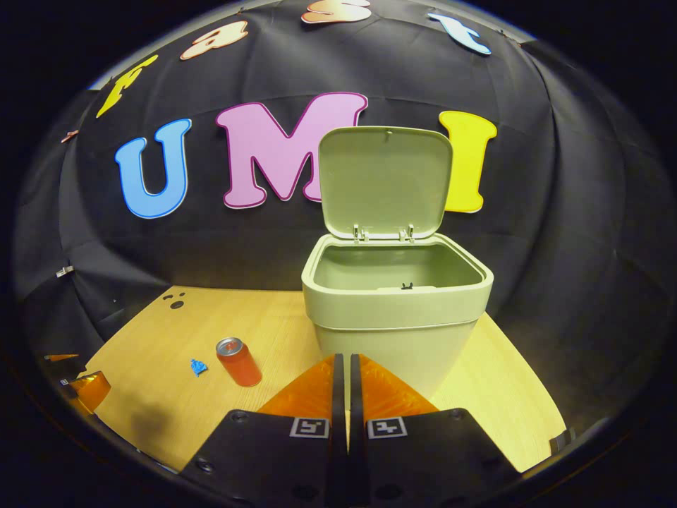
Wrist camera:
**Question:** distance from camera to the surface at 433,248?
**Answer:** 201 millimetres

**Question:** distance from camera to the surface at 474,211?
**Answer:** 306 millimetres

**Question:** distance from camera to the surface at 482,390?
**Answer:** 175 millimetres

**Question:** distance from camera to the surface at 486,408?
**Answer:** 149 millimetres

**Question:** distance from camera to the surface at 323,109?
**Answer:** 257 millimetres

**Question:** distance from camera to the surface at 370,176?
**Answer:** 183 millimetres

